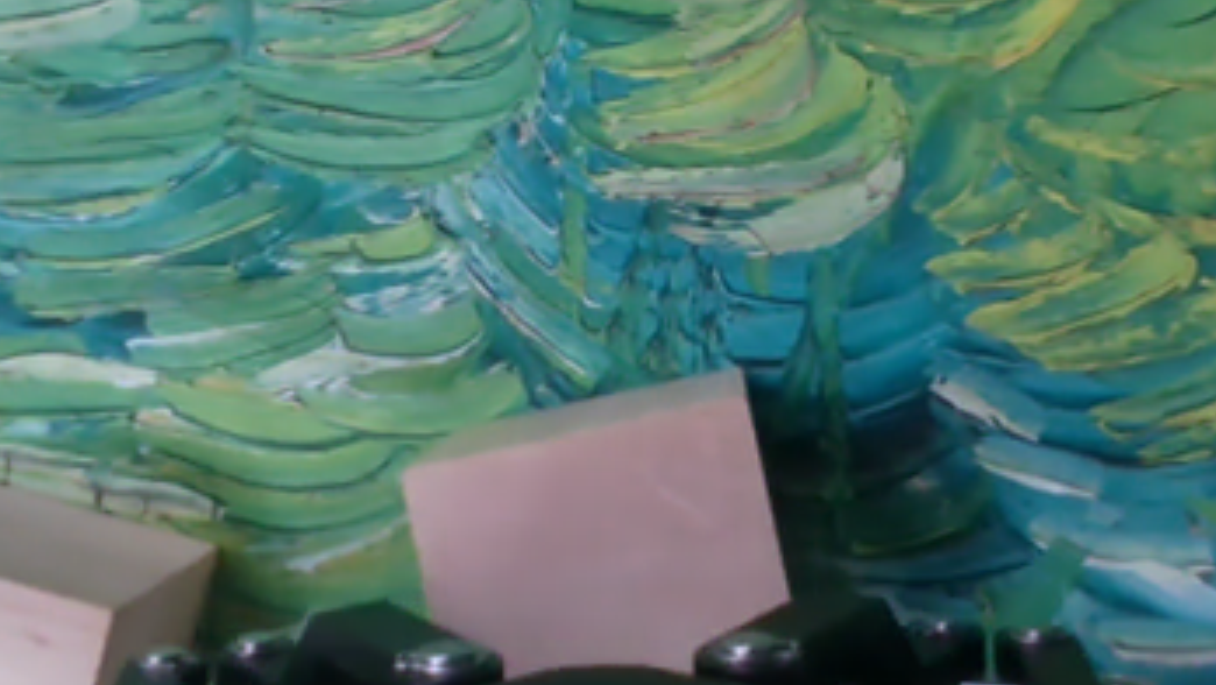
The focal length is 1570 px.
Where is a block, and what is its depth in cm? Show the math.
Pixel: (595, 539)
Endpoints: (423, 581), (768, 507)
Size in the image = sqrt((768 - 423)**2 + (581 - 507)**2) = 353 px
Physical size ~ 5.8 cm
Depth = focal length * physical size / size in the image = 1570 * 5.8 / 353 = 25.8 cm
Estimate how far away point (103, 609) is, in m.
0.262
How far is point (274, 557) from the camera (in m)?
0.316
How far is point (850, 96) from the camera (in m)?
0.315
